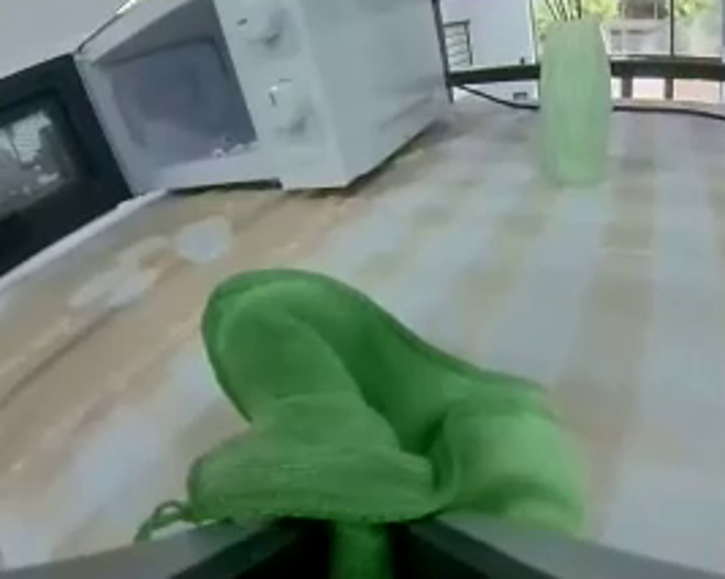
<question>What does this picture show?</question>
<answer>It shows a green fabric item at my gripper, with an open white microwave and a pale green vase on the surface beyond.</answer>
<question>Calculate the distance from the surface at (82, 178) to the green cloth @ (357, 419). Measure in cm. Number only.</question>
<answer>61.0</answer>
<question>What is the depth value of the surface at (623, 292), in cm? Number only.</question>
<answer>18.8</answer>
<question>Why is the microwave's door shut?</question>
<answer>The microwave's door isn't shut; it is open.</answer>
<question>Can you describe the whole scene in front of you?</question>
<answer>A crumpled green cloth is right by my gripper, above a light-coloured surface with soft, pale patches of reflected light. Behind it to the left is a white microwave with its door open, and to the right stands a pale green vase. Dark railings and some greenery show in the bright background.</answer>
